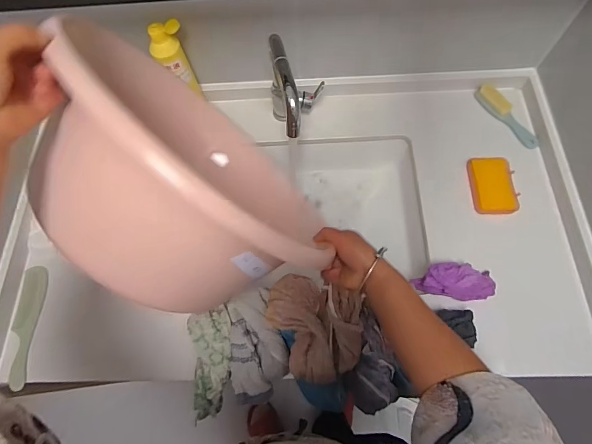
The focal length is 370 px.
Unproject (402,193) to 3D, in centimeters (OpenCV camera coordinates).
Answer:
(23.6, -6.5, 80.8)

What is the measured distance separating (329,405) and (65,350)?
51.9cm

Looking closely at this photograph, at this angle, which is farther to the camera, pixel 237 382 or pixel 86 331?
pixel 86 331

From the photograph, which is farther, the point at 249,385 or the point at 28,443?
the point at 249,385

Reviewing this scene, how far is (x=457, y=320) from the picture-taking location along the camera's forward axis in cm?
58.7

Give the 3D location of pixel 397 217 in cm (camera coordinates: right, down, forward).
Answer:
(22.0, -1.1, 79.6)

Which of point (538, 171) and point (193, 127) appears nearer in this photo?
point (193, 127)

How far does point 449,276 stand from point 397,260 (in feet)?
0.52

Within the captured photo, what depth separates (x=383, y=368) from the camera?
547 mm

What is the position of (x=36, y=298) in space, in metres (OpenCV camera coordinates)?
(-0.476, 0.139, 0.684)

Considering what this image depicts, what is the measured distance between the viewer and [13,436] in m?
0.28

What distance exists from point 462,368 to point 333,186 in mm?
531

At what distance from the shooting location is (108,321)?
800 mm

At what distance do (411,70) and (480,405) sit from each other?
25.77 inches

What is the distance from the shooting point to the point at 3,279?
0.68 m

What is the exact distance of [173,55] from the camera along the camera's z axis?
0.64 metres

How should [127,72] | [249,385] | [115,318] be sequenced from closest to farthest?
[127,72]
[249,385]
[115,318]

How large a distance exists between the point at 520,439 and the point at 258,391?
13.85 inches

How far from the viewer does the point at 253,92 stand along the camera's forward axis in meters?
0.79

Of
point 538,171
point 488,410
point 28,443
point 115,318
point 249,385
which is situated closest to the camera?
point 28,443

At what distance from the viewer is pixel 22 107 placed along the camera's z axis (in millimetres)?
308

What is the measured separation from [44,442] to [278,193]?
1.857 ft

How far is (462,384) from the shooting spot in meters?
0.38
